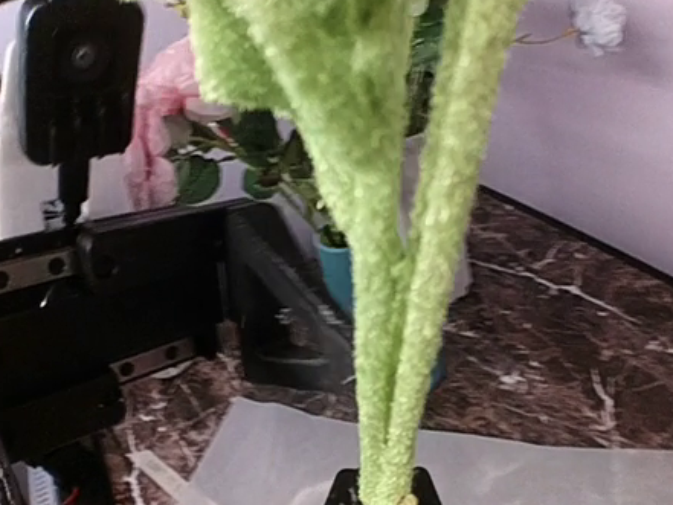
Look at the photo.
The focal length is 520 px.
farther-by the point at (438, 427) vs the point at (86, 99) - 395 mm
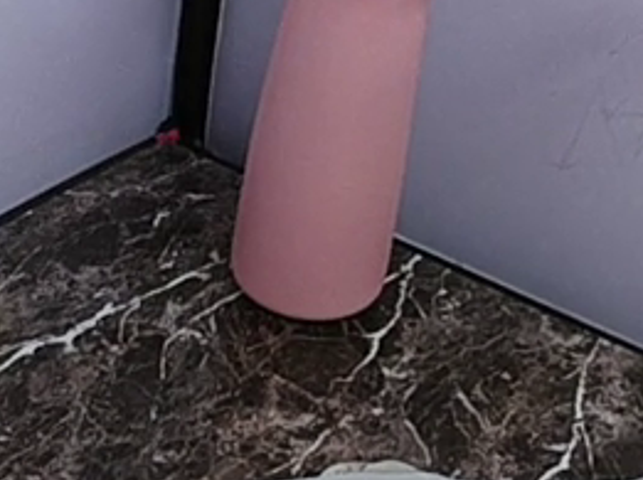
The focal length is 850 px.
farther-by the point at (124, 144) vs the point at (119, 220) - 130 mm
